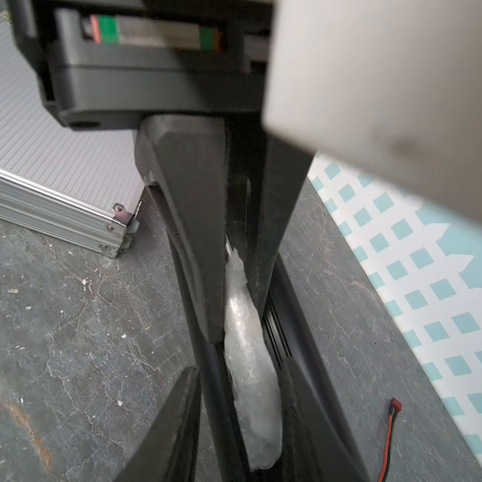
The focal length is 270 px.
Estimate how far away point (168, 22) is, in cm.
6.4
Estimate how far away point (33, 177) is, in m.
0.232
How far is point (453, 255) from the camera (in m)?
0.472
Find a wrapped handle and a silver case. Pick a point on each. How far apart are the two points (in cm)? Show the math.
Wrapped handle: pixel (252, 376), depth ≈ 9.3 cm
Silver case: pixel (1, 125), depth ≈ 24.0 cm
Gap in the image plane ≈ 25.4 cm
Depth gap = 24.0 − 9.3 = 14.7 cm
Distance = √(gap in the image plane² + depth gap²) = √(25.4² + 14.7²) = 29.3 cm
